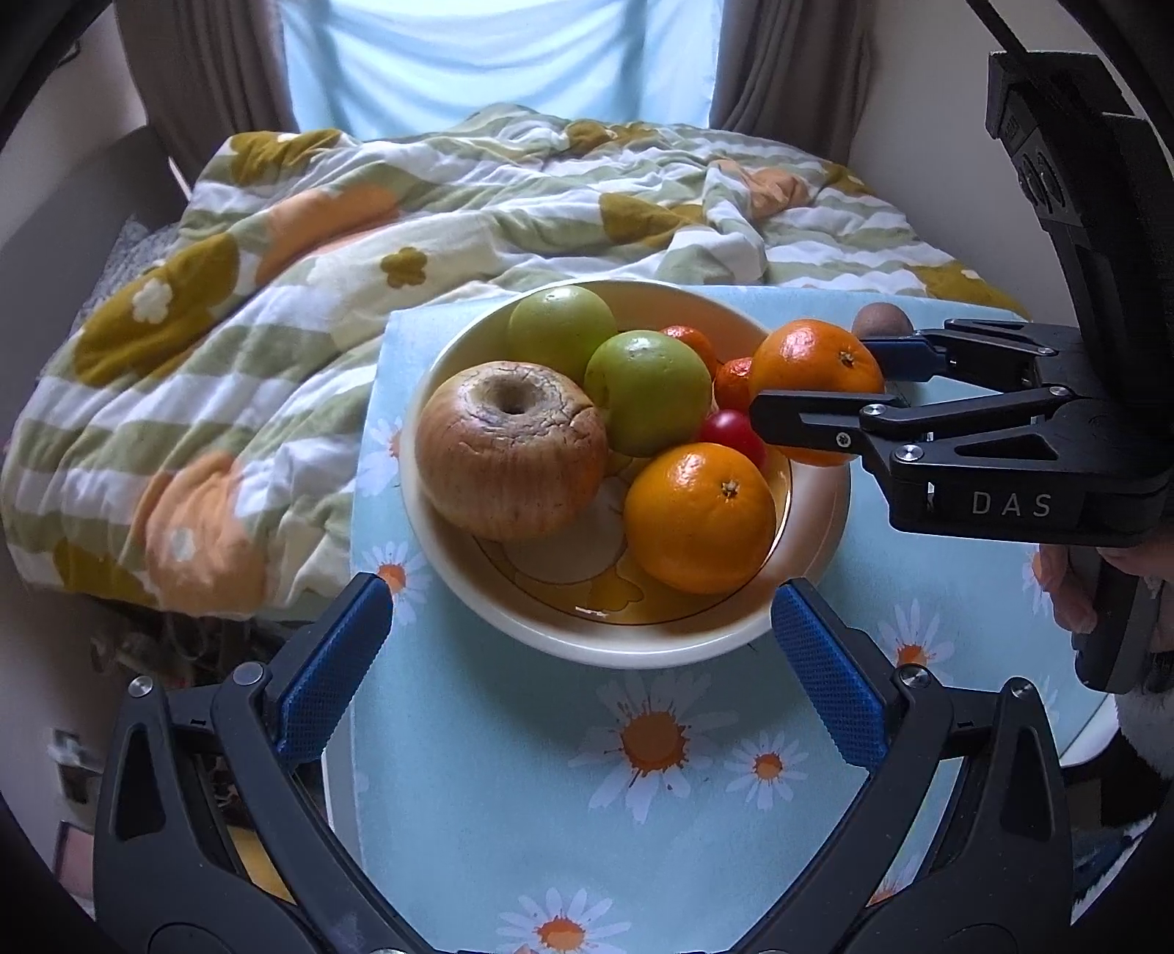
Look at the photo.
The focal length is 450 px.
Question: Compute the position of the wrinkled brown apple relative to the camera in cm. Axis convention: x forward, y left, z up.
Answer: (14.2, 2.3, 0.0)

